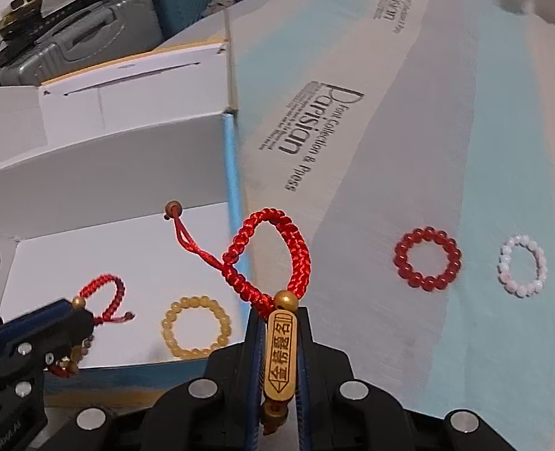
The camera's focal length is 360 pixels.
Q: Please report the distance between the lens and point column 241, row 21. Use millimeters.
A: 823 mm
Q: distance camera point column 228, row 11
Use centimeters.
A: 89.7 cm
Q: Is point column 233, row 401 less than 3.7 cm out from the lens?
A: no
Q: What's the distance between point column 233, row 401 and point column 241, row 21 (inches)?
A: 37.2 in
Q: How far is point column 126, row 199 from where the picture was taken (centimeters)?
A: 39.1 cm
